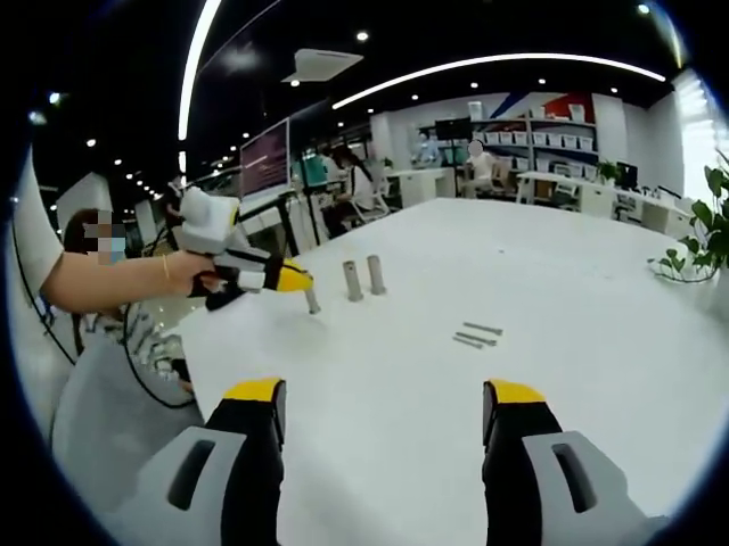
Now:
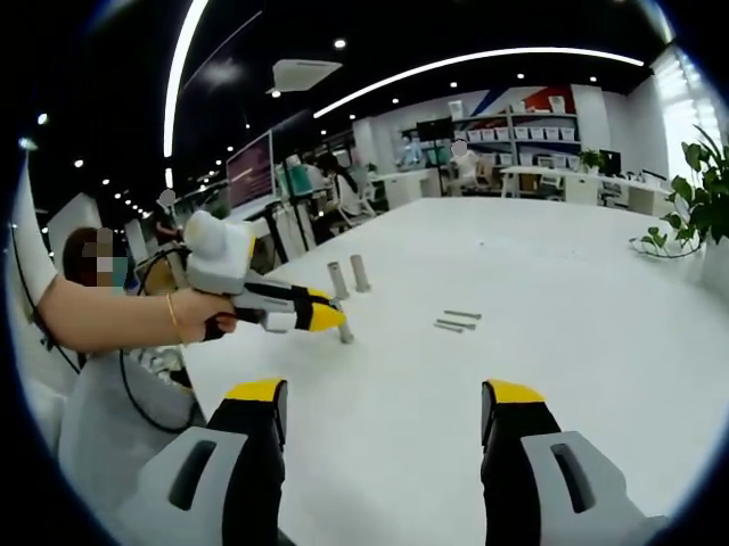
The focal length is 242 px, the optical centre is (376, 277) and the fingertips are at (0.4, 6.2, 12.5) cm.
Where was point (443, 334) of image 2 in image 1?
[462, 349]
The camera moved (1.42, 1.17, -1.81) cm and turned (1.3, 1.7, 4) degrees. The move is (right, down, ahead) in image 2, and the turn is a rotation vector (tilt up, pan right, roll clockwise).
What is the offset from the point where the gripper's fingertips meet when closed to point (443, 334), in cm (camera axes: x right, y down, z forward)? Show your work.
Match in image 1: (462, 349)
Lens distortion: too large to triangulate
Depth ≈ 28.3 cm
Right of the camera ≈ 8.2 cm
Down from the camera ≈ 7.0 cm
Offset = (right, down, depth) - fingertips = (8.2, 7.0, 28.3) - (0.4, 6.2, 12.5) = (7.8, 0.8, 15.8) cm
Is that point where the fingertips would close? no
